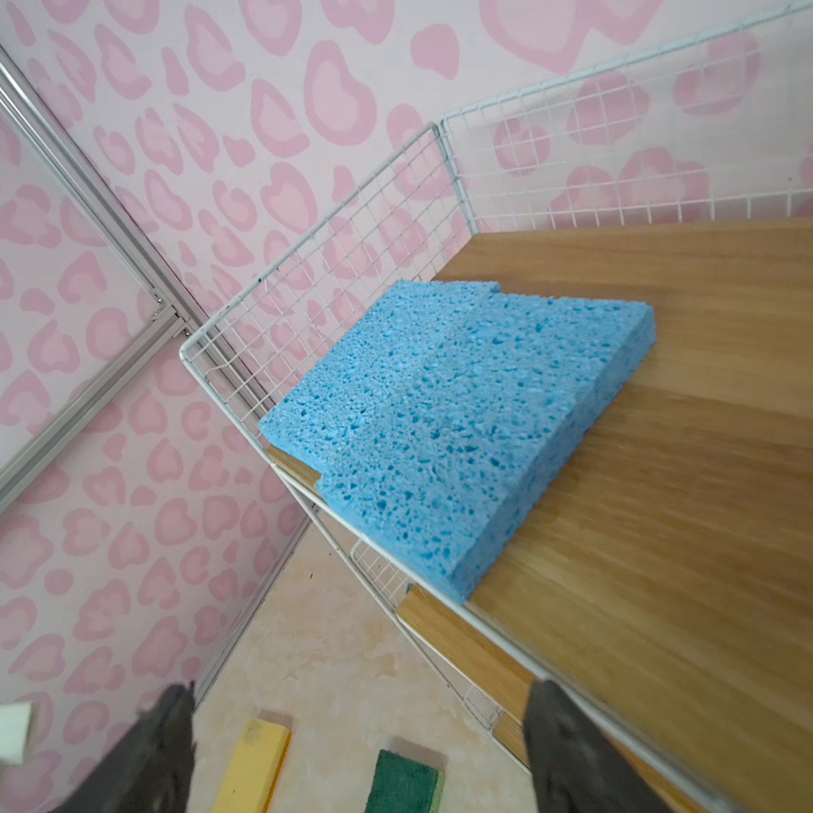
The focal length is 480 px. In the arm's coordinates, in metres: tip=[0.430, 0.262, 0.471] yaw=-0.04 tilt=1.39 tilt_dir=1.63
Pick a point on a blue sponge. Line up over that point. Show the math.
Blue sponge: pixel (372, 361)
Spot straight below the gripper: (445, 789)
Error right in the image ≈ -0.004 m
Error up in the image ≈ 0.170 m
Image right, in the arm's axes = (cos(yaw), sin(yaw)) = (cos(-0.04), sin(-0.04)) = (0.999, -0.040)
Image up, in the arm's axes = (-sin(yaw), cos(yaw)) = (0.040, 0.999)
Move = error right * image right + error up * image up = -0.004 * (0.999, -0.040) + 0.170 * (0.040, 0.999) = (0.003, 0.170) m
New position = tip + move = (0.430, 0.262) + (0.003, 0.170) = (0.433, 0.432) m
Length of the move = sqrt(0.003^2 + 0.170^2) = 0.170 m
Lined up before moving (within 0.02 m)? 0.170 >= 0.02, so no
